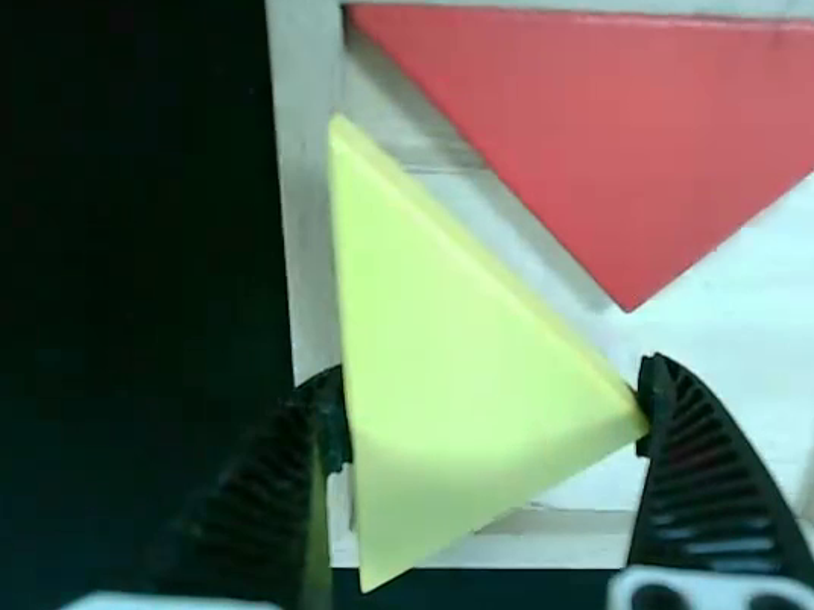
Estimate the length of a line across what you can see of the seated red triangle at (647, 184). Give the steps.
True size ~ 5.5 cm
Endpoints: (643, 301), (654, 16)
Apparent size = sqrt((654 - 643)**2 + (301 - 16)**2) = 285 px
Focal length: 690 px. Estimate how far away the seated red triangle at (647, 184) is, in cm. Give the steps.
Distance = focal length * true size / apparent size = 690 * 5.5 / 285 = 13.3 cm
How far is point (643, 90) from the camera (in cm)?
12.7
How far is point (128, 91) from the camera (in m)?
0.126
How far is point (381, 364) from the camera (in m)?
0.114
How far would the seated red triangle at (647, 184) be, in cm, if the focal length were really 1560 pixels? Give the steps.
Distance = focal length * true size / apparent size = 1560 * 5.5 / 285 = 30.1 cm
